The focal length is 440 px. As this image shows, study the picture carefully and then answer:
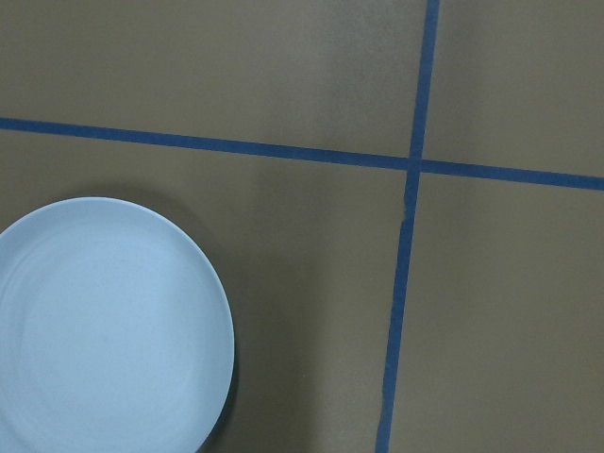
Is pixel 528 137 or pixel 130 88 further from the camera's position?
pixel 130 88

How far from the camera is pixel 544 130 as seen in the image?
0.339 metres

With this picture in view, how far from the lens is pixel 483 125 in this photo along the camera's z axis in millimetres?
343

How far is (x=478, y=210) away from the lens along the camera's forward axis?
0.341m

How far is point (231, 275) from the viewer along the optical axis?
1.173 ft

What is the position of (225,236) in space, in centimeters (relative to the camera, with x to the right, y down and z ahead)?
(-6.4, 0.9, 35.9)

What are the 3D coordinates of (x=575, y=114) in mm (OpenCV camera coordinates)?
(211, -86, 338)

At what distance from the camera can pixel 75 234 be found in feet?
1.176

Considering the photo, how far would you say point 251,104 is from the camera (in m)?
0.360

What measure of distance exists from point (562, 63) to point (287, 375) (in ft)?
1.074

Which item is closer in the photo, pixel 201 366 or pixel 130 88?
pixel 201 366

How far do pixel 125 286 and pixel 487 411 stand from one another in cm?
30.3

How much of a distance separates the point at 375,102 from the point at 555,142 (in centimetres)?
14.3

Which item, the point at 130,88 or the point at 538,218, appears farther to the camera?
the point at 130,88

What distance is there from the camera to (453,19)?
34.9cm

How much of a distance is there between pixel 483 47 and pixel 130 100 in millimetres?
292

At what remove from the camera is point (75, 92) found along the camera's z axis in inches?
14.74

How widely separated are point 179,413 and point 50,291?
0.486 feet

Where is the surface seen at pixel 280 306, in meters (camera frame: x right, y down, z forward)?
(-0.018, 0.065, 0.352)

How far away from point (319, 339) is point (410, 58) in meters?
0.236

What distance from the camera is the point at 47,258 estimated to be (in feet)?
1.184
